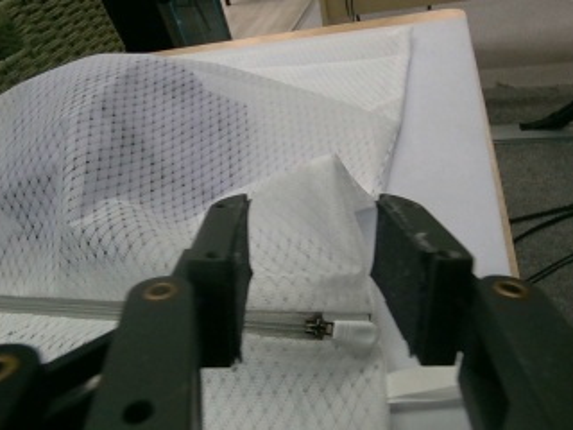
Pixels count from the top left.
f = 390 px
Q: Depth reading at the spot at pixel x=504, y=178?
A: 117.2cm.
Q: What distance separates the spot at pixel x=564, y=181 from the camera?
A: 110.9cm.
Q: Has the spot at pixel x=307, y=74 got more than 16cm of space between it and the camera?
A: Yes.
